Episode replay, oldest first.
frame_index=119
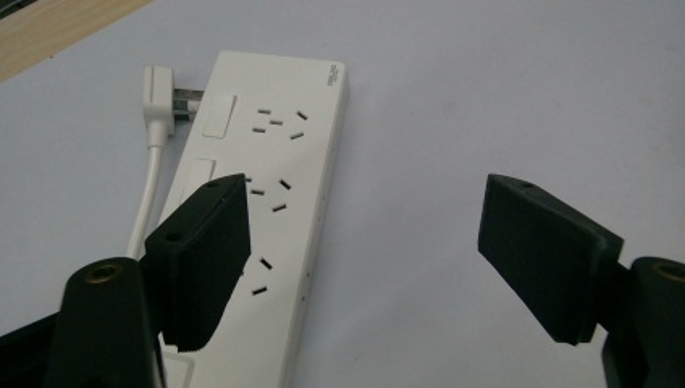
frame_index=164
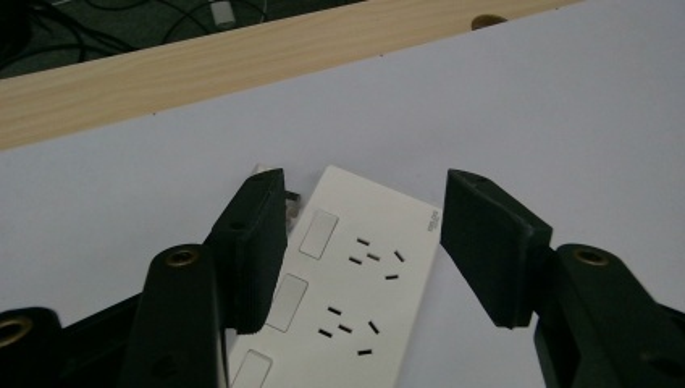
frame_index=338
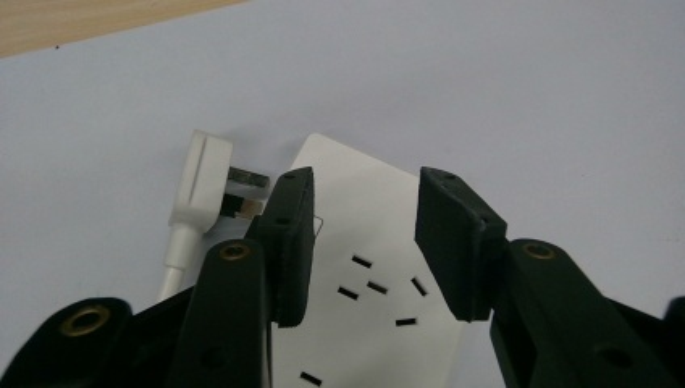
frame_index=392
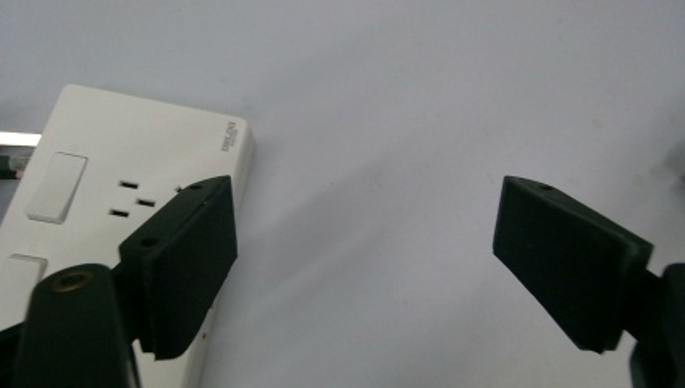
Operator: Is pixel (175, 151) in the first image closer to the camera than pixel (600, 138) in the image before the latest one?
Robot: no
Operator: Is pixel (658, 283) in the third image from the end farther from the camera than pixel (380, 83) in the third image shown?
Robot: yes
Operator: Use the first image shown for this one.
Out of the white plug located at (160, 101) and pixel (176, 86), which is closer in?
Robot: the white plug located at (160, 101)
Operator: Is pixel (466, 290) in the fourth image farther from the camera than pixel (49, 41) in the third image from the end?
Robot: no
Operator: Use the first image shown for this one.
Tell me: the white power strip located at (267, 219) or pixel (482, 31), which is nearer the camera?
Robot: the white power strip located at (267, 219)
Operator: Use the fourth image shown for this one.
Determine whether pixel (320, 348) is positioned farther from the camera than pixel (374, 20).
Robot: no
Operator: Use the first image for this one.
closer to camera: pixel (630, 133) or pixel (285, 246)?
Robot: pixel (285, 246)
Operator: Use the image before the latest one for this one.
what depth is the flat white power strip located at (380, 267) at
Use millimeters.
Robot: 133 mm
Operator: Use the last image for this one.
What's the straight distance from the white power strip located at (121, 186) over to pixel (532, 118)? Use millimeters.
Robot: 230 mm
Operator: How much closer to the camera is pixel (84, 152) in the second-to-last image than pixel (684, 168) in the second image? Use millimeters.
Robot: 119 mm
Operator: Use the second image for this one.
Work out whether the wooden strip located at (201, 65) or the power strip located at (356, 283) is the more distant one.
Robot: the wooden strip
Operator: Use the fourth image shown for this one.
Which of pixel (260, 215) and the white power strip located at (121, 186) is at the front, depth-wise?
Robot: the white power strip located at (121, 186)
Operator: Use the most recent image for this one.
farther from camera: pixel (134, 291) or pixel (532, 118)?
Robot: pixel (532, 118)
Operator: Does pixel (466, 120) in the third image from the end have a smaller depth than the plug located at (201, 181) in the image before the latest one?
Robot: no
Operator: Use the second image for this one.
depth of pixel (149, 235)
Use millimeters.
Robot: 232 mm
